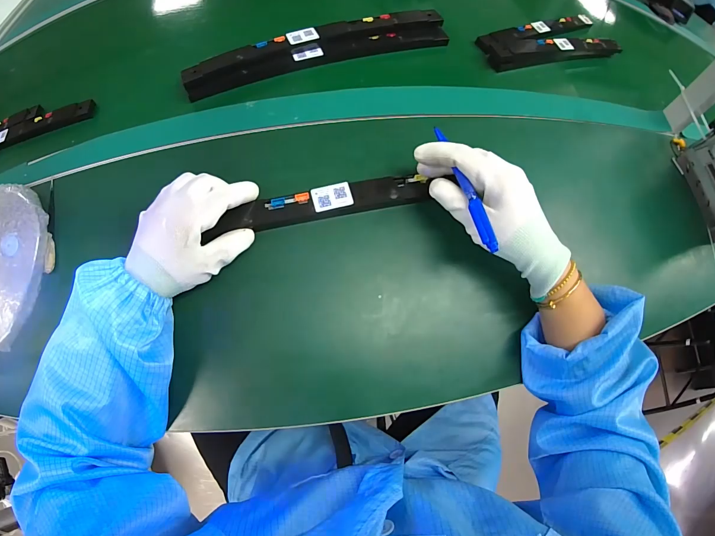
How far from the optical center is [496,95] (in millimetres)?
390

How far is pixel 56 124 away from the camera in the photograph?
33.9cm

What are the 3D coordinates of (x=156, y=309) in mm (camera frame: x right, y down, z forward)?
(-164, 35, 265)

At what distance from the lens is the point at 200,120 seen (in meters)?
0.356

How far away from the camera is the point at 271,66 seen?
370mm

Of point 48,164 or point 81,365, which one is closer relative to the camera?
point 81,365

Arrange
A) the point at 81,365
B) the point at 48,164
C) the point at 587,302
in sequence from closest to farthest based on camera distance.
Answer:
1. the point at 81,365
2. the point at 587,302
3. the point at 48,164

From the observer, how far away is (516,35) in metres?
0.426

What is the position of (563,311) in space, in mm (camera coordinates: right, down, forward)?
(184, 39, 285)

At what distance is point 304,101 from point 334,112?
35 mm

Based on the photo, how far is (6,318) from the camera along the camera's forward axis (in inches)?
10.14

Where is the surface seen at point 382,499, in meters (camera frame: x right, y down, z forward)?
(0.023, 0.172, 0.231)

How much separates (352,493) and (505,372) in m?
0.182

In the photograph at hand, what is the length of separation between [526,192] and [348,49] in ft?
0.892

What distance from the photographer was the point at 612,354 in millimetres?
267

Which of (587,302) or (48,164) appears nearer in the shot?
(587,302)

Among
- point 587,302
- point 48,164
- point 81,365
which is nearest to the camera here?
point 81,365

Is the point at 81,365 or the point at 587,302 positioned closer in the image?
the point at 81,365

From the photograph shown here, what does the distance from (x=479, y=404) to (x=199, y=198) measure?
514 millimetres

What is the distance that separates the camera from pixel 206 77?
13.71 inches

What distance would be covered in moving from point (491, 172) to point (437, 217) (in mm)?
86

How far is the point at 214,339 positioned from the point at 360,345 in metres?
0.133

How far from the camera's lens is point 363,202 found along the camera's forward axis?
1.085 feet
